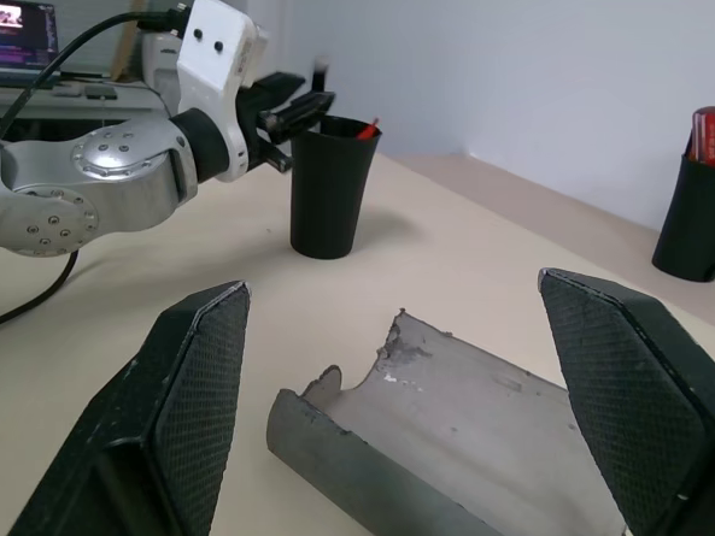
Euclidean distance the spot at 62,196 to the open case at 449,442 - 259 mm
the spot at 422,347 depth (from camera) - 303 mm
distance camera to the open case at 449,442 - 261 mm
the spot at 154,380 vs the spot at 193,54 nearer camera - The spot at 154,380
